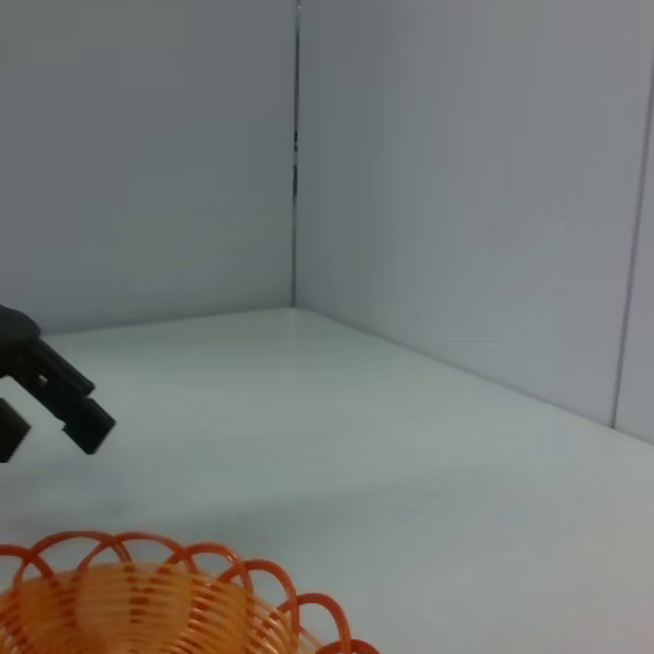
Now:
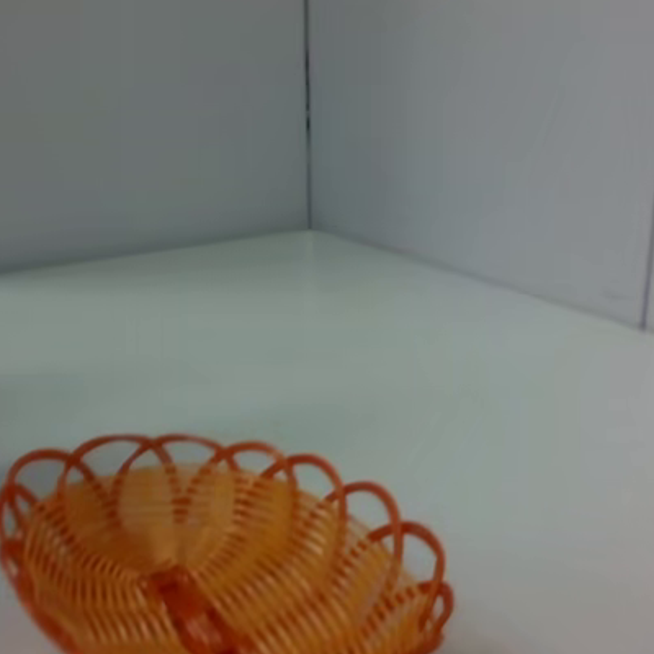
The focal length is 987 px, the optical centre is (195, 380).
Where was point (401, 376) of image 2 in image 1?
[372, 469]
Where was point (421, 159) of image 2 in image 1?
[403, 246]
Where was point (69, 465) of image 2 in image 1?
[26, 561]
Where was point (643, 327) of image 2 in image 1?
[612, 426]
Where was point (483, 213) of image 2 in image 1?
[462, 302]
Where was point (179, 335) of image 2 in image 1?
[155, 415]
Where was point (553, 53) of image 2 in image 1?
[531, 153]
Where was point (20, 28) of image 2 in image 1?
[15, 104]
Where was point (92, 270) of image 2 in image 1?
[76, 341]
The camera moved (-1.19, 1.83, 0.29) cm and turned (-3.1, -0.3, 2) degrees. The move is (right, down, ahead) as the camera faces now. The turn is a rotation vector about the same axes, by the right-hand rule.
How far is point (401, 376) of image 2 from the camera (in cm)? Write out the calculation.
Same point in image 1: (372, 469)
Lens distortion: small
Corrected for the turn = (372, 469) rotated by (3.1, 0.3, -2) degrees = (379, 409)
Disparity in y = 409 - 376 = 33 px
Pixels from centre = 409 - 380 = 29 px
Depth = (focal length * move down - pixels from centre * move ahead) / disparity = (987 * 1.83 - 29 * 0.29) / 33 = (1806.21 - 8.41) / 33 = 1797.8 / 33 = 54.5 cm
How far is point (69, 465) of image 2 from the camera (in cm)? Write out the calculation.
Same point in image 1: (26, 561)
Lens distortion: small
Corrected for the turn = (26, 561) rotated by (3.1, 0.3, -2) degrees = (38, 512)
Disparity in y = 512 - 465 = 47 px
Pixels from centre = 512 - 380 = 132 px
Depth = (focal length * move down - pixels from centre * move ahead) / disparity = (987 * 1.83 - 132 * 0.29) / 47 = (1806.21 - 38.28) / 47 = 1767.93 / 47 = 37.6 cm
